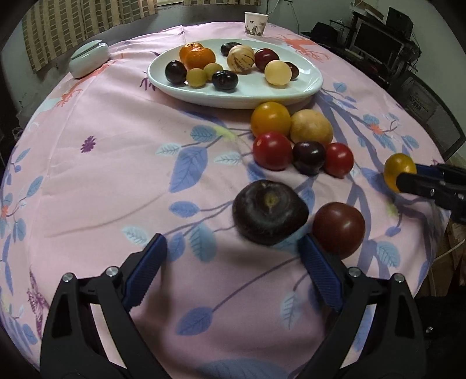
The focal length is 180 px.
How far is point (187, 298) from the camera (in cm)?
9.3
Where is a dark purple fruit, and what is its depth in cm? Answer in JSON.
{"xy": [269, 215], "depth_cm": 10.6}
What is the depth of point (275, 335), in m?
0.08
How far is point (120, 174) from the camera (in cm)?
14.1
